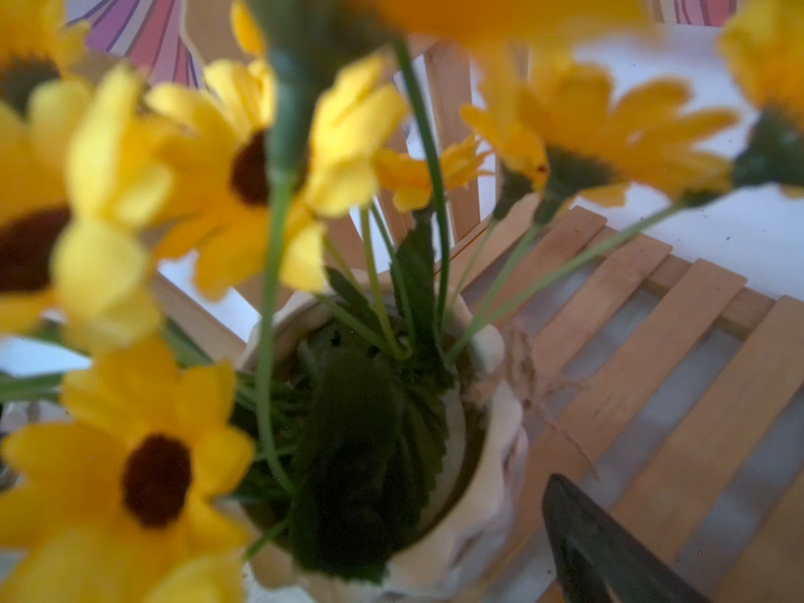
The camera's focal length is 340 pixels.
<question>Estimate how much forward motion is left before the fingertips draw even with the slatted wooden shelves at [673, 376]. No need to be exact.</question>
<answer>6 cm</answer>
<question>How far apart sideways are the gripper tips and the slatted wooden shelves at [673, 376], and in what direction? No need to be exact.</question>
<answer>right: 13 cm</answer>
